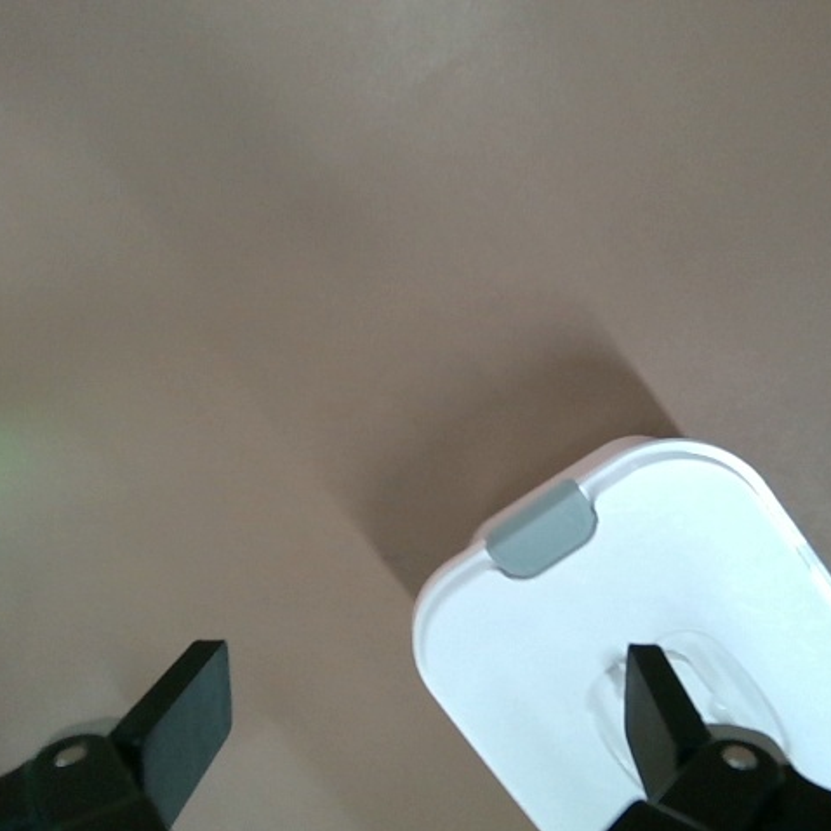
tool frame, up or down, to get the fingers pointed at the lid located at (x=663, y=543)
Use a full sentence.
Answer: In the gripper's frame, the vertical direction toward the lid located at (x=663, y=543) is down.
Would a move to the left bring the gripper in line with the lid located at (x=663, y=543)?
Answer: no
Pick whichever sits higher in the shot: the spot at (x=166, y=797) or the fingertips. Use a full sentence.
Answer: In the shot, the fingertips appear higher than the spot at (x=166, y=797).
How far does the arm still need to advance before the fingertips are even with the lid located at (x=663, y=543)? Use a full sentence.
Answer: The forward distance from the fingertips along the gripper's axis to the lid located at (x=663, y=543) is 22.0 centimeters.
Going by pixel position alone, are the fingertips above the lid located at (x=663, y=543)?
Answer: No.
